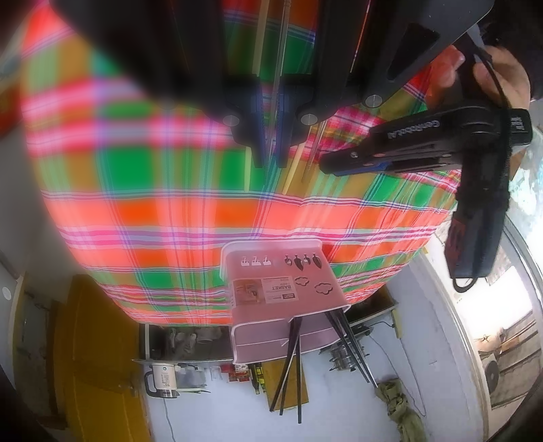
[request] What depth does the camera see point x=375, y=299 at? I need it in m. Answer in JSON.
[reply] {"value_m": 1.432}
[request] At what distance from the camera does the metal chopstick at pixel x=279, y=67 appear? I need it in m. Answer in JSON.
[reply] {"value_m": 0.131}
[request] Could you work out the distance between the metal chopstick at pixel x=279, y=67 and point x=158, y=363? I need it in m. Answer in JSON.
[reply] {"value_m": 1.402}
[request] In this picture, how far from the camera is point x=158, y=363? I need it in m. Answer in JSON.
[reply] {"value_m": 0.852}
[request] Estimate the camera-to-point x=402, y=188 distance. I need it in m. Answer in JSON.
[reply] {"value_m": 0.270}
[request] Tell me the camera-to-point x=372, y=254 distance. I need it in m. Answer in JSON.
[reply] {"value_m": 0.375}
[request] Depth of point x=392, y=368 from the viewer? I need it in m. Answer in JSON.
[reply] {"value_m": 1.123}
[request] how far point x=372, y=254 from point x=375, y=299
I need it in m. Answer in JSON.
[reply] {"value_m": 1.367}
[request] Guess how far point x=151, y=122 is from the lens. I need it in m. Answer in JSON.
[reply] {"value_m": 0.135}
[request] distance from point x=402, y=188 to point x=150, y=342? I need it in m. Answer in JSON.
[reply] {"value_m": 1.554}
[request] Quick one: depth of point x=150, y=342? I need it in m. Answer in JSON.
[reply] {"value_m": 1.026}
